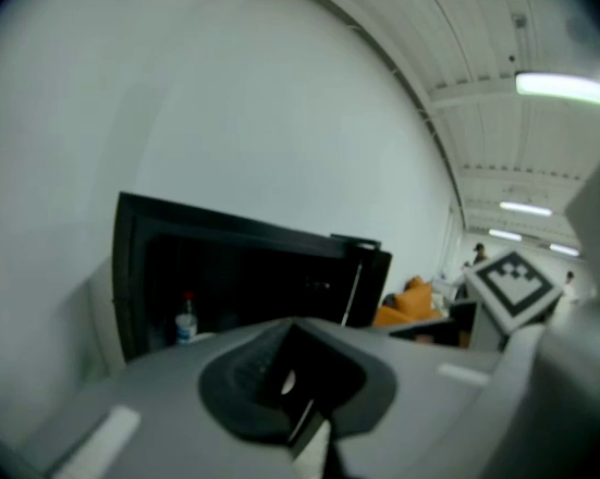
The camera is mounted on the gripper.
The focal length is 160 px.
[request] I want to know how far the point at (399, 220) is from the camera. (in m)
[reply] It's 1.287 m away.
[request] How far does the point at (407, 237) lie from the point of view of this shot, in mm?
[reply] 1462 mm, roughly.
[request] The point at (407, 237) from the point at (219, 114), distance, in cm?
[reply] Looks like 172.5 cm.
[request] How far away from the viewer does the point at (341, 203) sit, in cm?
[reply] The camera is 84.6 cm from the point at (341, 203).
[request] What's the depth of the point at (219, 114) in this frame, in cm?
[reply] I'd estimate 44.6 cm.
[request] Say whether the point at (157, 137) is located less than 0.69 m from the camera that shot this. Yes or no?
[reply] yes
